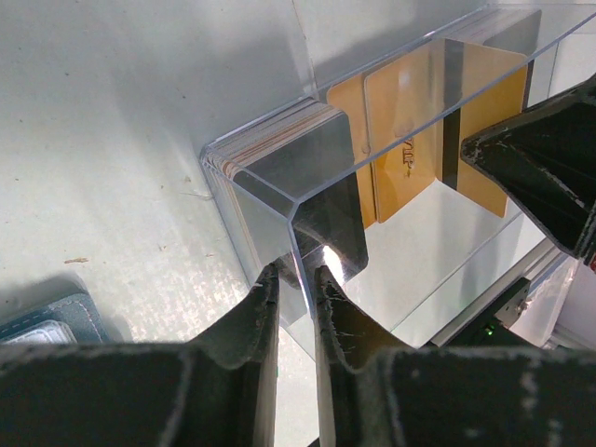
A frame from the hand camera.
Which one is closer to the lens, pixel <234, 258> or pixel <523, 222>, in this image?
Pixel <234, 258>
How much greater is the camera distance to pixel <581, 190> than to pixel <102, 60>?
3.2 cm
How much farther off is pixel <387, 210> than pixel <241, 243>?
5.2 cm
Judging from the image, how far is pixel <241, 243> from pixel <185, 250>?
2.4 cm
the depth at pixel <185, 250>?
17.1 cm
